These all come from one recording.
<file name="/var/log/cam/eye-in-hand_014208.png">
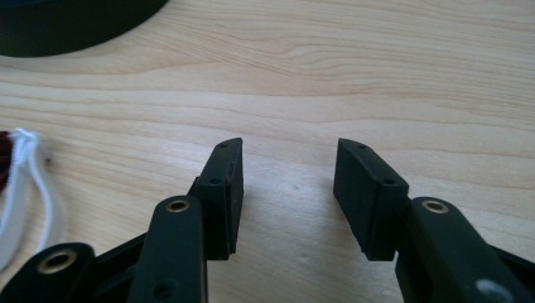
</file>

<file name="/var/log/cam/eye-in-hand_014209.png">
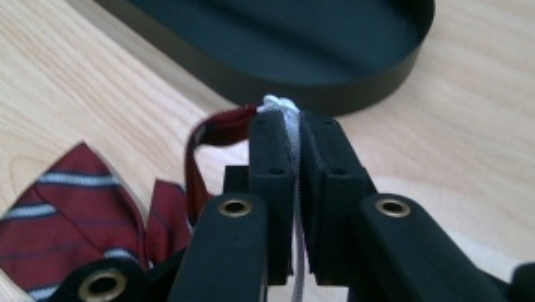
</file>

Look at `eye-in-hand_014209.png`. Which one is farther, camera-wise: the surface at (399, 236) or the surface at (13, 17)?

surface at (13, 17)

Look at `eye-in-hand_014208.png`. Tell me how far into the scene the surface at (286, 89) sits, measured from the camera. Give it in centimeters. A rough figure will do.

14

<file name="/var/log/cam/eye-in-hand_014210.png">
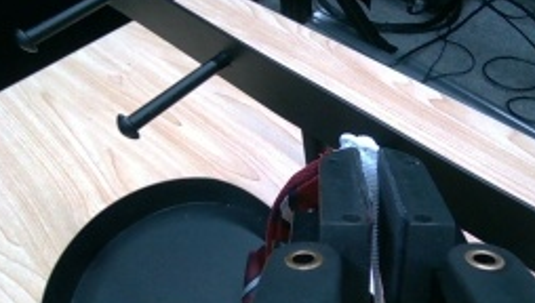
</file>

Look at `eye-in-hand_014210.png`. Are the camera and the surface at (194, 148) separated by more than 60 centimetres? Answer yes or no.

No.

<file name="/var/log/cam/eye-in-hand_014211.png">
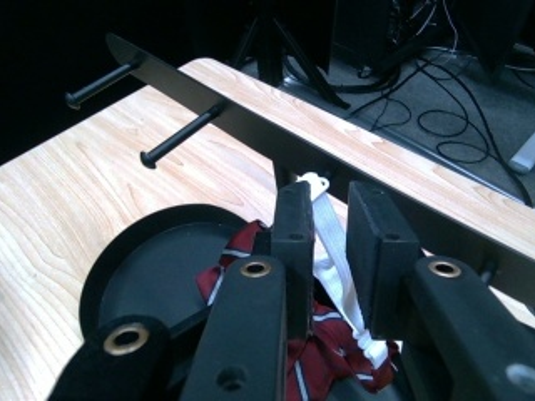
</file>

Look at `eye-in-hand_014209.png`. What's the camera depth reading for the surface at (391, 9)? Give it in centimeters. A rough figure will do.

27

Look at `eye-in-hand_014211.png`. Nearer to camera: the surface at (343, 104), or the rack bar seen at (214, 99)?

rack bar seen at (214, 99)

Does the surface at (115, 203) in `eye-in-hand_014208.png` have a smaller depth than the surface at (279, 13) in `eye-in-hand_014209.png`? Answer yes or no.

Yes.

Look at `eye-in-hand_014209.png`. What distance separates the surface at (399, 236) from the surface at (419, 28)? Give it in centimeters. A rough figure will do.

22

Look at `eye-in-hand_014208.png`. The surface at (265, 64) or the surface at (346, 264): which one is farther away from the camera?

surface at (265, 64)

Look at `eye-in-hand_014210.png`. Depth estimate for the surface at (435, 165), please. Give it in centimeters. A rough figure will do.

10

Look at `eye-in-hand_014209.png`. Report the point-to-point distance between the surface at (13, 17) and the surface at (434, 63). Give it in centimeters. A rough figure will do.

28

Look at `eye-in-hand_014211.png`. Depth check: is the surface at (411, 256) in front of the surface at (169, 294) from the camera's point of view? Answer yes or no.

Yes.

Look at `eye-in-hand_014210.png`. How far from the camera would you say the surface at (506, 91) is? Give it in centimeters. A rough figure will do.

129

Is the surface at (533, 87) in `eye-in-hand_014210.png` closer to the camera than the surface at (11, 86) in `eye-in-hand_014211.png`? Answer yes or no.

No.

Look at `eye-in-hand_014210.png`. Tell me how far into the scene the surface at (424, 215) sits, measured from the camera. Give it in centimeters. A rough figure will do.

7

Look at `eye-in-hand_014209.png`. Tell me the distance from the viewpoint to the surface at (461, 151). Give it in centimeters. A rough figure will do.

21

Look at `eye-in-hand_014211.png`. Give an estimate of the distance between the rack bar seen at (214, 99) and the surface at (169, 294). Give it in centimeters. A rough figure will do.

21

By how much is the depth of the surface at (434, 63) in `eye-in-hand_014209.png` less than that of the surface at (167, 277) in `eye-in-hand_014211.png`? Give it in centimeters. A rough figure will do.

9

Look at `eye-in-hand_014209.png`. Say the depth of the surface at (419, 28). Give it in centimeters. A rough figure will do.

25

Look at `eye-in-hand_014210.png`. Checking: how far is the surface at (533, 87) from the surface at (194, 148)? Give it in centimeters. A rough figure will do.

125

